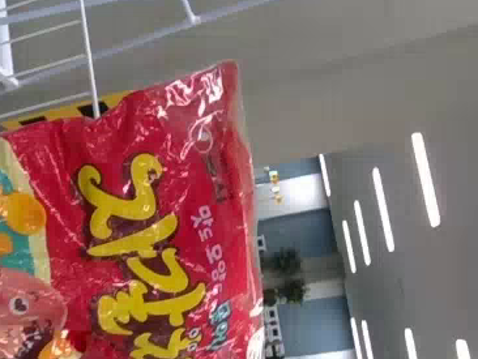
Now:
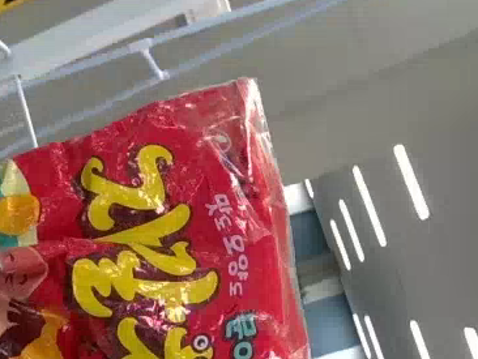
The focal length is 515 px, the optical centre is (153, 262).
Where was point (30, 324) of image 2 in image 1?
moved
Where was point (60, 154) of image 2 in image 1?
moved
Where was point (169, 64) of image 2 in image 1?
[202, 9]
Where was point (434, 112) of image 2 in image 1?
[453, 101]
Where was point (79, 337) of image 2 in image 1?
moved
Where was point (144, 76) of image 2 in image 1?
[178, 18]
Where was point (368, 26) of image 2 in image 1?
[400, 0]
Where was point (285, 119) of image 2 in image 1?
[306, 81]
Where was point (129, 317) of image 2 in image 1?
moved
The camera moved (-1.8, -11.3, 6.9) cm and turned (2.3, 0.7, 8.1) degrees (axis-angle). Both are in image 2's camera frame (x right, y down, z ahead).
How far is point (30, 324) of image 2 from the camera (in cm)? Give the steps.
Same point in image 1: it moved, so can't triangulate
Depth ≈ 20.5 cm
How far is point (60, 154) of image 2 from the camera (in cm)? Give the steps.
Same point in image 1: it moved, so can't triangulate
Depth ≈ 20.6 cm
